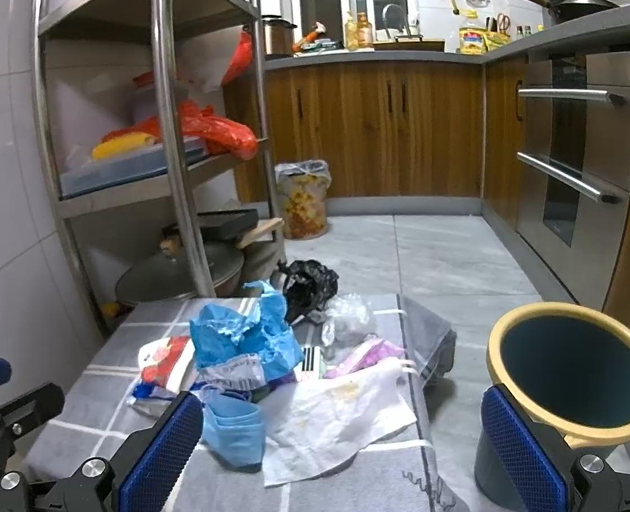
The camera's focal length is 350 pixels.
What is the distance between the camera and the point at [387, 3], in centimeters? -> 177.8 centimeters
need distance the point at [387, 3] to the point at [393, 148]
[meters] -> 1.165 meters
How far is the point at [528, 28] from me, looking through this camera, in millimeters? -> 1303 millimeters
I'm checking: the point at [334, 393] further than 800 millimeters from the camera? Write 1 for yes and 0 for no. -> 0
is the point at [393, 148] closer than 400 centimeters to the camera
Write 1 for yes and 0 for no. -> 1
